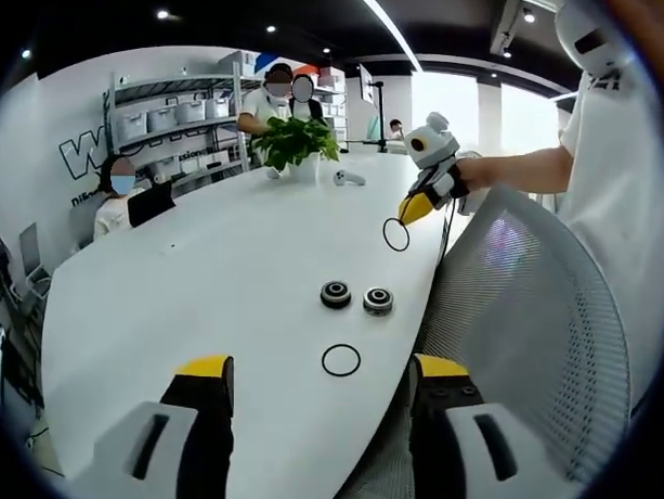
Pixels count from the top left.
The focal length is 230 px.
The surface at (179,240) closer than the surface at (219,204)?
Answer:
Yes
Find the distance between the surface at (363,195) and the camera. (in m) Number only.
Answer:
0.76
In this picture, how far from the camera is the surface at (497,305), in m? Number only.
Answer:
0.20
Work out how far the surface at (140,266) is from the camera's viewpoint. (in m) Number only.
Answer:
0.42
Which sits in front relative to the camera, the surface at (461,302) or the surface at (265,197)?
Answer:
surface at (461,302)
